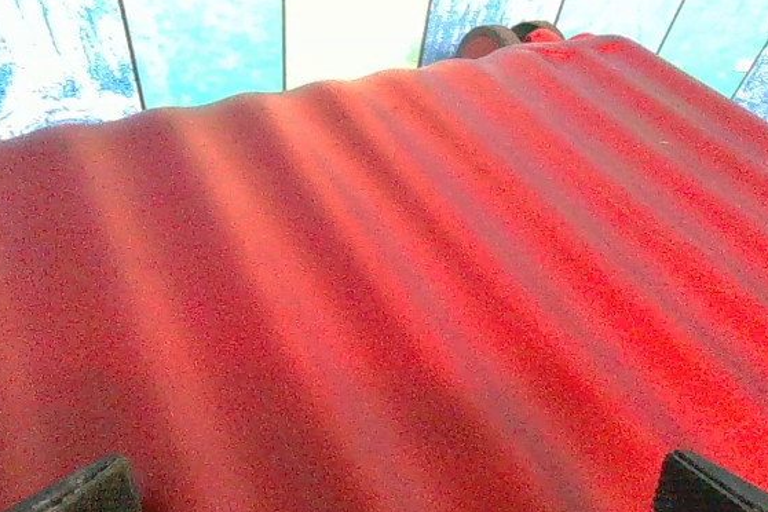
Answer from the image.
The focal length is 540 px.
Along where the gripper points, the separation between its tips and the ribbed shell at (403, 311) is 2in.
